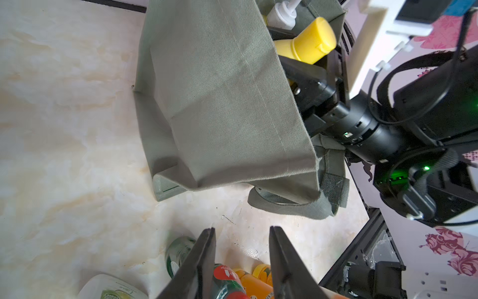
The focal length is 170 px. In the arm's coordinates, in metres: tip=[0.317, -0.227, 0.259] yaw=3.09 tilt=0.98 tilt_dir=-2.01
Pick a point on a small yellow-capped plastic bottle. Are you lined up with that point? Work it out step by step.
Small yellow-capped plastic bottle: pixel (307, 41)
Spot straight below the gripper: (173, 227)
Error right in the image ≈ 0.045 m
Error up in the image ≈ 0.139 m
Image right, in the arm's axes = (cos(yaw), sin(yaw)) = (cos(3.09), sin(3.09)) = (-0.999, 0.052)
Image up, in the arm's axes = (-sin(yaw), cos(yaw)) = (-0.052, -0.999)
Move = error right × image right + error up × image up = 0.045 × (-0.999, 0.052) + 0.139 × (-0.052, -0.999) = (-0.052, -0.137) m
Target = tip + move = (0.317, -0.227) + (-0.052, -0.137) = (0.265, -0.364) m
Distance to move = √((-0.052)² + (-0.137)²) = 0.147 m
Lined up (within 0.02 m)? 0.147 ≥ 0.02, so no
